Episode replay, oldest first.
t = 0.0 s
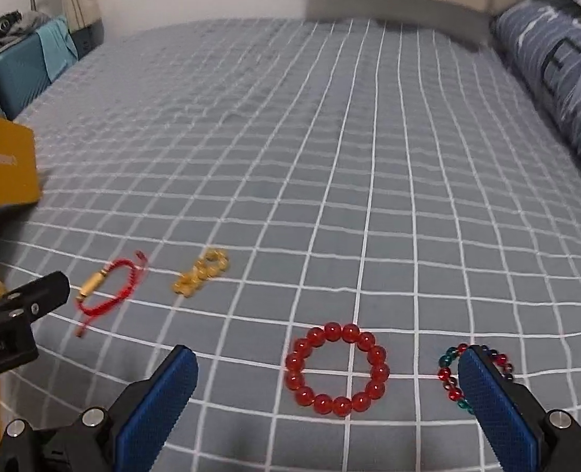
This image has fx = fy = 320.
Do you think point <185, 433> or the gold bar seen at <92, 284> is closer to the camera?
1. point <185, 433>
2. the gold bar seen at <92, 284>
1. point <185, 433>
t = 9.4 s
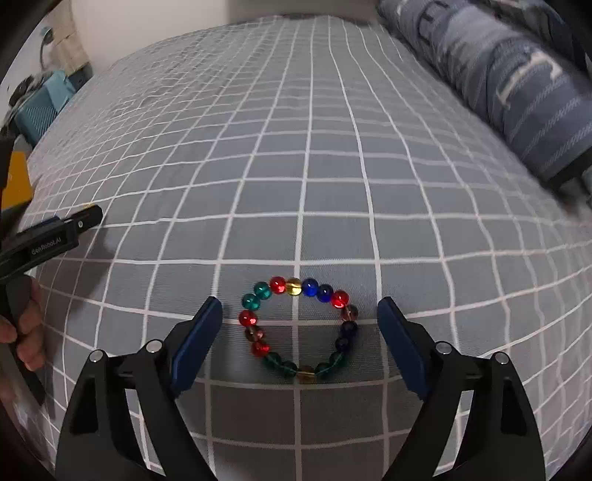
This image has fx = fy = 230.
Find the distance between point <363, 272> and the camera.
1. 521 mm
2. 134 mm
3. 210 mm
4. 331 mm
2. 134 mm
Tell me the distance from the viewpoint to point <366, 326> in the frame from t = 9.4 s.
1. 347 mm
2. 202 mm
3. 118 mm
3. 118 mm
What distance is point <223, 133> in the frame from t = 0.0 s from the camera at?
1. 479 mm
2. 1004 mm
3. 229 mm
1. 479 mm
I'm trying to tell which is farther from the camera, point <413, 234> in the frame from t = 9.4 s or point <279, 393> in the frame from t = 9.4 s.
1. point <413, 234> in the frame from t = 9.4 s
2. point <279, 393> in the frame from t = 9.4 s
1. point <413, 234> in the frame from t = 9.4 s
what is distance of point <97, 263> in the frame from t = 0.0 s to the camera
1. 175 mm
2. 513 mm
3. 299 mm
3. 299 mm
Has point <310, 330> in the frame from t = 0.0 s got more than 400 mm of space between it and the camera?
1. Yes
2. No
2. No
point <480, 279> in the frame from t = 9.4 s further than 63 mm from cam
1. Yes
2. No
1. Yes
